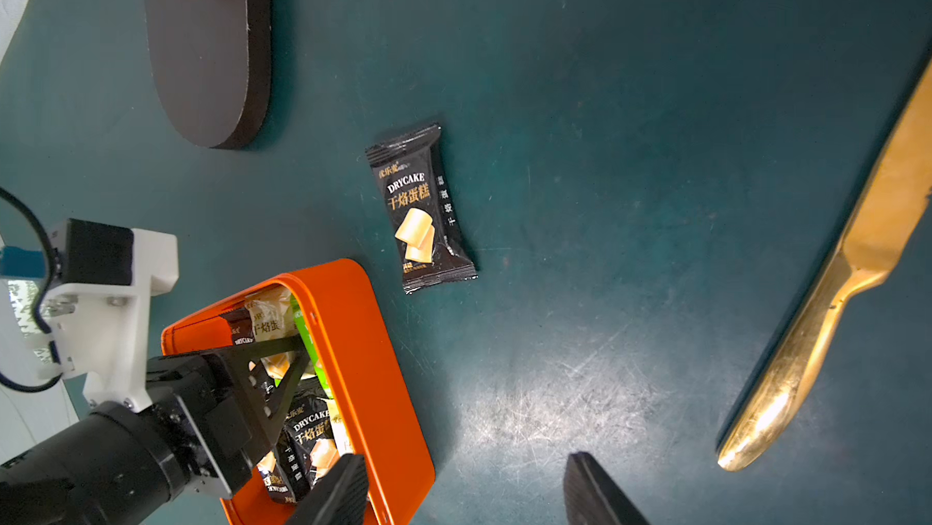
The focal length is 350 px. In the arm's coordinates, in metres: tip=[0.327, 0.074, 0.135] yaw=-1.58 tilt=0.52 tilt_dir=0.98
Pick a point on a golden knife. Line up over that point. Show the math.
Golden knife: at (835, 277)
Spot straight below the gripper: (553, 337)
Error right in the picture ≈ 0.114 m
Error up in the picture ≈ 0.044 m
Picture right, in the arm's axes = (cos(yaw), sin(yaw)) = (cos(-1.58), sin(-1.58)) = (-0.009, -1.000)
Picture up, in the arm's axes = (-sin(yaw), cos(yaw)) = (1.000, -0.009)
Move = error right × picture right + error up × picture up = 0.114 × (-0.009, -1.000) + 0.044 × (1.000, -0.009) = (0.043, -0.114) m
Target = tip + move = (0.327, 0.074) + (0.043, -0.114) = (0.370, -0.040) m
Length of the move = √(0.043² + (-0.114)²) = 0.122 m
Lined up before moving (within 0.02 m)? 0.122 ≥ 0.02, so no
